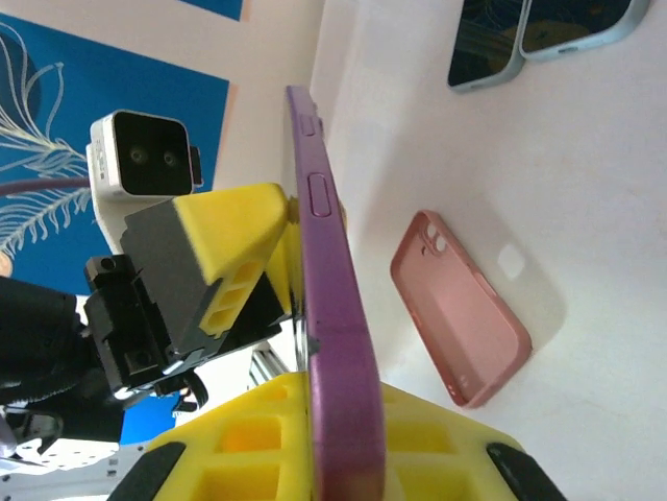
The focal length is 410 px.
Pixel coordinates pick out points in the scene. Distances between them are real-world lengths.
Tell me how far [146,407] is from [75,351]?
55.9 cm

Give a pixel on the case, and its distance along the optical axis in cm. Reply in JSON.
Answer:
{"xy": [459, 313], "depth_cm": 29.5}

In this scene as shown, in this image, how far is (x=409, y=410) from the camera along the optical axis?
7.5 cm

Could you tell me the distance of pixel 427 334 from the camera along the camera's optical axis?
319mm

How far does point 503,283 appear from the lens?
0.869ft

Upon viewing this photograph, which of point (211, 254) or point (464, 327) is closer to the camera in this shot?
point (211, 254)

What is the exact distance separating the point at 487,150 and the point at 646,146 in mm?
109

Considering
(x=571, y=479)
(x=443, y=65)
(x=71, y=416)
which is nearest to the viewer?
(x=571, y=479)

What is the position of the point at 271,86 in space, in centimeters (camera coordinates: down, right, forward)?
(-31.0, -11.3, 77.1)

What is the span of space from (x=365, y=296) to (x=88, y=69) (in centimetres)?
59.0

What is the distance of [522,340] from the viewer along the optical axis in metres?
0.241

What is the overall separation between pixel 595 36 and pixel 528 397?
8.05 inches

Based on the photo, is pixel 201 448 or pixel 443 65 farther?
pixel 443 65

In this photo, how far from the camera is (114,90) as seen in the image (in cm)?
67.0

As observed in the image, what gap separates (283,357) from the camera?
63.9cm

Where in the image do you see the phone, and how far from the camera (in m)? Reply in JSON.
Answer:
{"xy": [334, 313], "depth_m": 0.067}

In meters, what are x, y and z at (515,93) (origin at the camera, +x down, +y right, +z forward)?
(-0.108, 0.126, 0.279)

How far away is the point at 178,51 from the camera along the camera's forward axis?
703 millimetres

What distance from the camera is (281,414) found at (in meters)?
0.073
